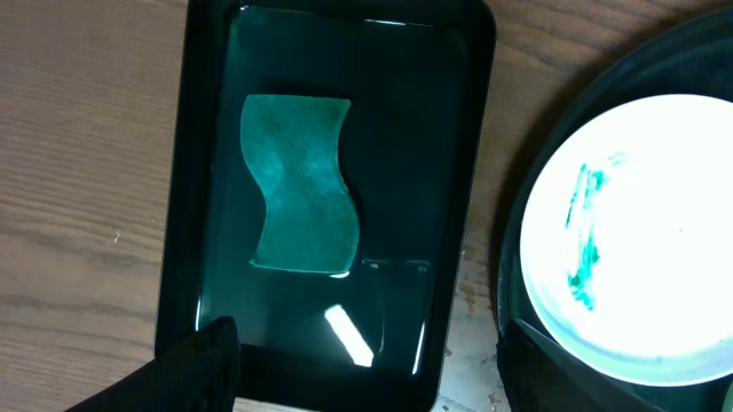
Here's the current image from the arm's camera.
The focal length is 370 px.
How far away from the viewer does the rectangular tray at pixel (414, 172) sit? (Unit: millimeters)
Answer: The camera is 265 mm from the rectangular tray at pixel (414, 172).
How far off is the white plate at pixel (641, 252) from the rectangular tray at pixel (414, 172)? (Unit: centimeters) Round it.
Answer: 17 cm or so.
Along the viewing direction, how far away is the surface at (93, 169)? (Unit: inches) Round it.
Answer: About 11 in.
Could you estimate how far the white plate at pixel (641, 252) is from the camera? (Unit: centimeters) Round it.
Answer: It's about 25 cm away.
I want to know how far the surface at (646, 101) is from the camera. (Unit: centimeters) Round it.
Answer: 23 cm or so.
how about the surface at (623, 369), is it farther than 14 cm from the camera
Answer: Yes.
